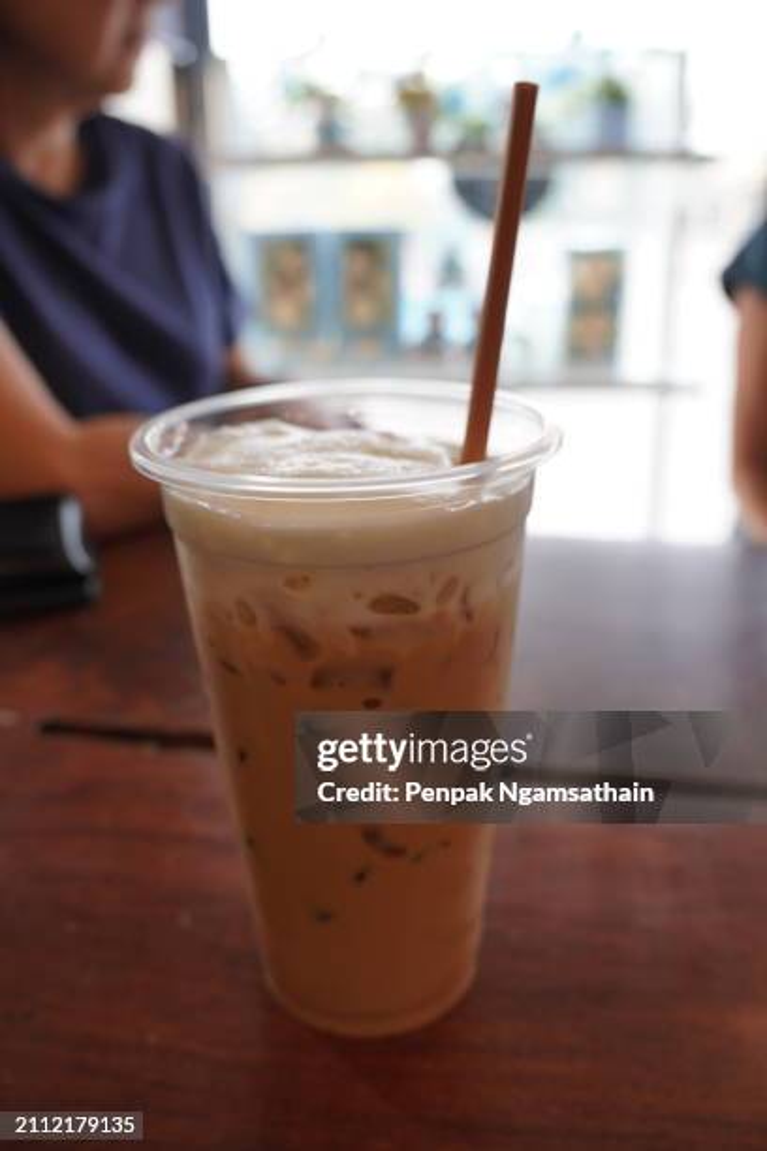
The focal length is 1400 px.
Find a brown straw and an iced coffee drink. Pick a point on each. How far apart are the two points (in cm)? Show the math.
Brown straw: at (499, 271), depth: about 31.1 cm
Iced coffee drink: at (350, 636), depth: about 31.6 cm
Offset in the image plane: about 8.8 cm
Depth offset = 31.6 - 31.1 = 0.5 cm
Total distance = sqrt(offset in the image plane^2 + depth offset^2) = sqrt(8.8^2 + 0.5^2) = 8.8 cm
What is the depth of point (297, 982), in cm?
35.2
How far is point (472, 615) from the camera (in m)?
0.32
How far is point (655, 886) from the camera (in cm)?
39.3
